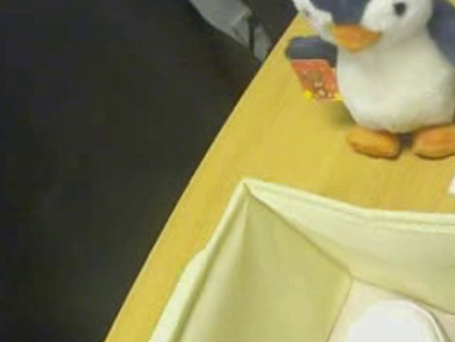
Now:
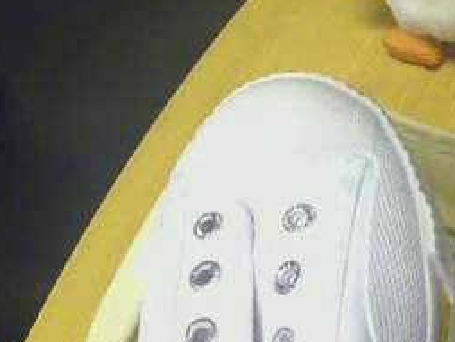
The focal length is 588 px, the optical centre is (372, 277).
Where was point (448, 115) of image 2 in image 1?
[409, 198]
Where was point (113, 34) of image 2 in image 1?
[117, 150]
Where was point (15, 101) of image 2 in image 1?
[34, 216]
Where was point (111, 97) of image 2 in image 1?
[123, 209]
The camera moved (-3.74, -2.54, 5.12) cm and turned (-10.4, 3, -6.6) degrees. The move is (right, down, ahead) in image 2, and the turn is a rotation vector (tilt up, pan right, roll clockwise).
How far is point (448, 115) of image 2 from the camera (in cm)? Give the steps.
Same point in image 1: (409, 198)
Lens distortion: too large to triangulate
Depth ≈ 43.3 cm
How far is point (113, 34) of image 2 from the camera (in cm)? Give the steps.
Same point in image 1: (117, 150)
Lens distortion: too large to triangulate
Depth ≈ 77.8 cm
